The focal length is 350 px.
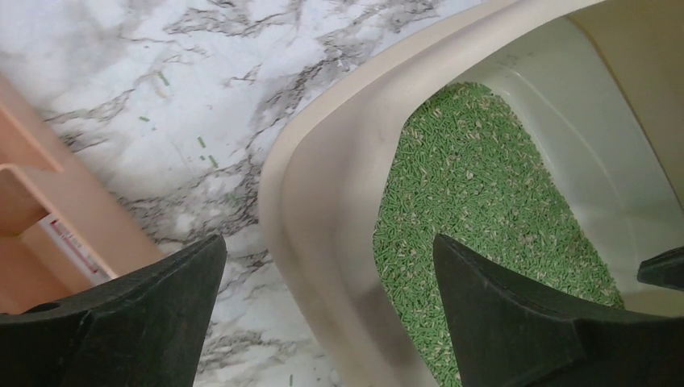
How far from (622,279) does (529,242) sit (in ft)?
0.346

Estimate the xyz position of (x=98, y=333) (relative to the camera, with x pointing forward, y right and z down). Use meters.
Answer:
(0.071, -0.051, 0.028)

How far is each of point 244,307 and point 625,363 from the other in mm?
256

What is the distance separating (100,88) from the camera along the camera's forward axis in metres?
0.253

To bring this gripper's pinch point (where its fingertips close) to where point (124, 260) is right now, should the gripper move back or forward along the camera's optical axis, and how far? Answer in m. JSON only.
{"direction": "forward", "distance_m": 0.044}

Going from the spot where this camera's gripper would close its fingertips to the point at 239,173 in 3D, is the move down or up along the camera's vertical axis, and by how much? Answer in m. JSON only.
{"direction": "up", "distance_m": 0.037}

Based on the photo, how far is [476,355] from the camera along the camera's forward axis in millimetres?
102

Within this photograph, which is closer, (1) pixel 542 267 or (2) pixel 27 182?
(2) pixel 27 182

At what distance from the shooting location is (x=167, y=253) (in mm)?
259

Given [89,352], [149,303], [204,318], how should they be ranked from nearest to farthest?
[89,352] → [149,303] → [204,318]

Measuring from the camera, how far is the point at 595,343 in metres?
0.054

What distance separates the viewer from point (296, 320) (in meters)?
0.278

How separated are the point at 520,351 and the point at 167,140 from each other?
0.869ft

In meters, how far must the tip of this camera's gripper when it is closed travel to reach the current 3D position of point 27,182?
0.147

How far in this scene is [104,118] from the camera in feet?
0.829

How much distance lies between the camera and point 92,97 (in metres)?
0.252

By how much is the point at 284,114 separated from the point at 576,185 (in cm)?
27.1

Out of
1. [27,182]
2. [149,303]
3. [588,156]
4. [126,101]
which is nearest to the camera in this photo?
[149,303]

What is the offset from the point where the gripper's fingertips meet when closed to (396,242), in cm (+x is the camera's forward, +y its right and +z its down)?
(13.6, 4.9, 1.8)

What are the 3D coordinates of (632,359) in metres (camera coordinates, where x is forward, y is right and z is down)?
(0.051, 0.043, 0.024)

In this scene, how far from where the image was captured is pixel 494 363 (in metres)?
0.090

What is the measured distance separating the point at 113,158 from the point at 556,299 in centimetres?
28.4

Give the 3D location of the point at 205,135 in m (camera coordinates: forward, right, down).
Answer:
(0.268, -0.108, -0.048)

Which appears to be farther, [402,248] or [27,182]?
[402,248]

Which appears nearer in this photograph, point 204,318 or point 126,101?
point 204,318

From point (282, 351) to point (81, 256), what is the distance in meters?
0.158

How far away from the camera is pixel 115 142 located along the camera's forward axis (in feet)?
0.833
